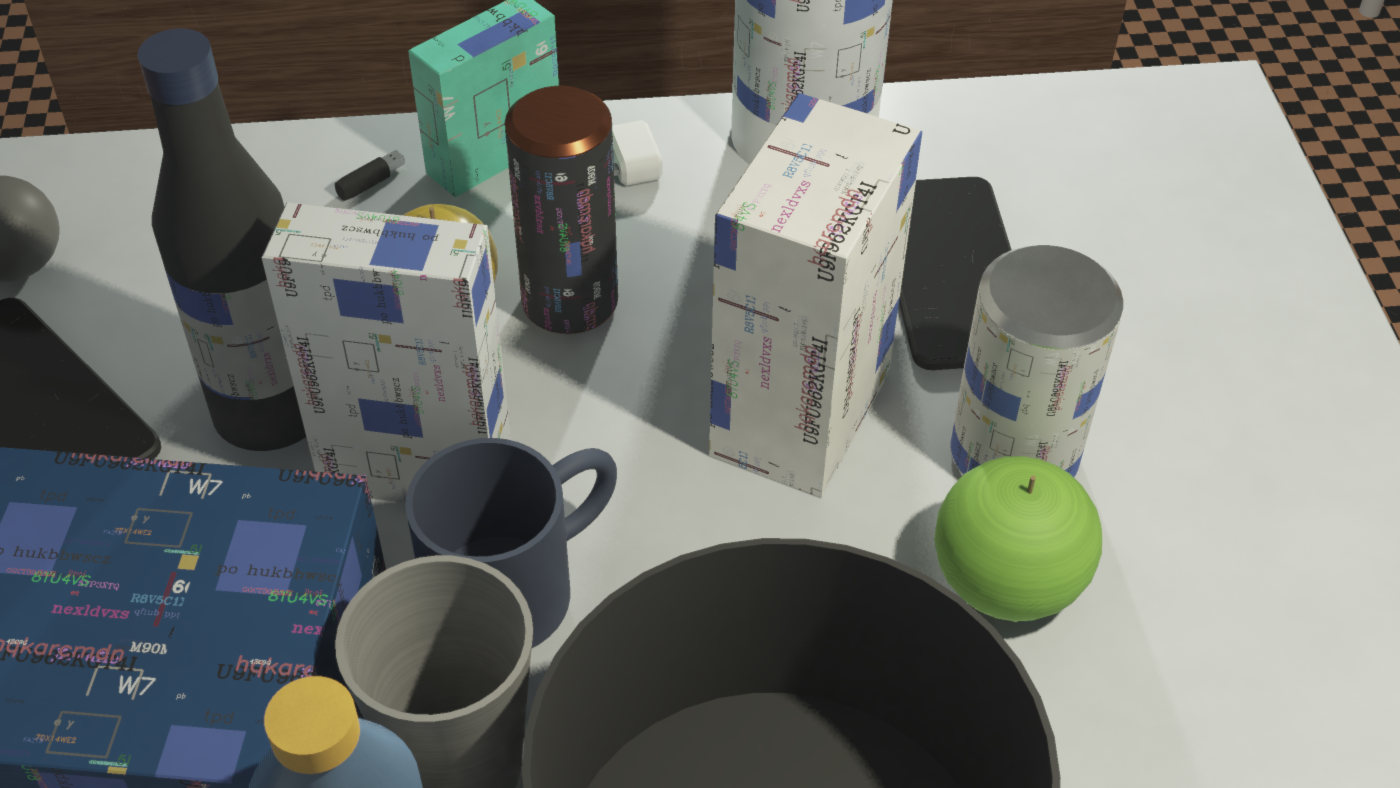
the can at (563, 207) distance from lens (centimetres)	87
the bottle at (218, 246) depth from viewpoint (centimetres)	79
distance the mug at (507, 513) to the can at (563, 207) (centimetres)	16
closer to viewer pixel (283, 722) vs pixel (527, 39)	pixel (283, 722)
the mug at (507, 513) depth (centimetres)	84
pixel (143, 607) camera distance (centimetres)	72
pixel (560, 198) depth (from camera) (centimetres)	87
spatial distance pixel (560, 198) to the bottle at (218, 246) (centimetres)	17
